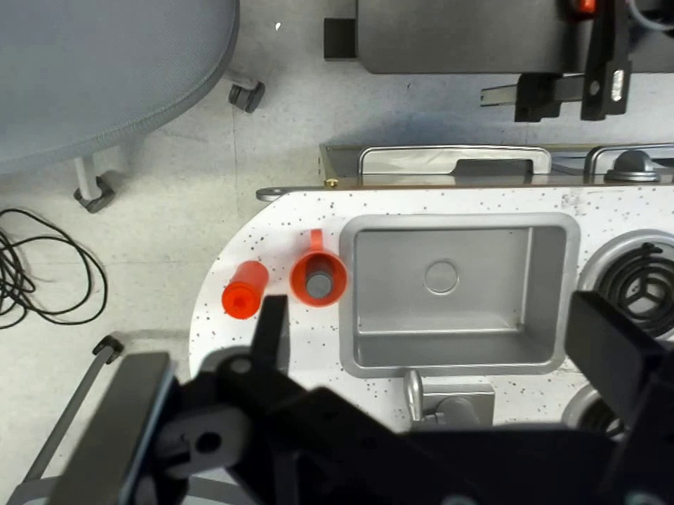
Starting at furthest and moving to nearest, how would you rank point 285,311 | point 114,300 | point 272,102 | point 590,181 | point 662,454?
point 114,300, point 272,102, point 590,181, point 285,311, point 662,454

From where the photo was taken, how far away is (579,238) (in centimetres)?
53.5

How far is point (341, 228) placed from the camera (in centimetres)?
52.6

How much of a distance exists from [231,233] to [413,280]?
22.90 inches

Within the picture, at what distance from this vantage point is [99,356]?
106.5 cm

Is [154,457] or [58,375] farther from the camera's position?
[58,375]

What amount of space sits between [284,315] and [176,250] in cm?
101.5

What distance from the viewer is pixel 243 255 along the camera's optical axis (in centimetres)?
53.1

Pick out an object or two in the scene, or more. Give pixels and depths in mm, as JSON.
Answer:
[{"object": "sink", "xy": [456, 221], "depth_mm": 529}]

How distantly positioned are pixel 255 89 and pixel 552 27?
70.1 centimetres

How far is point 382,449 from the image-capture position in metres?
0.081

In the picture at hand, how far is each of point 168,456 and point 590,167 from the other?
0.666 m

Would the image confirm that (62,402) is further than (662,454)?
Yes

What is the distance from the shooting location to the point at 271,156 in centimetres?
105.6

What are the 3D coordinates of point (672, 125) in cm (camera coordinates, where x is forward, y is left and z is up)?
(105.7, -69.4, 26.3)

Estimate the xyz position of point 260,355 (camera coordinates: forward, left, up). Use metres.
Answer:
(0.121, 0.018, -0.024)

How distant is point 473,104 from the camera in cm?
104.0

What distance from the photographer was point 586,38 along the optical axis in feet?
1.159
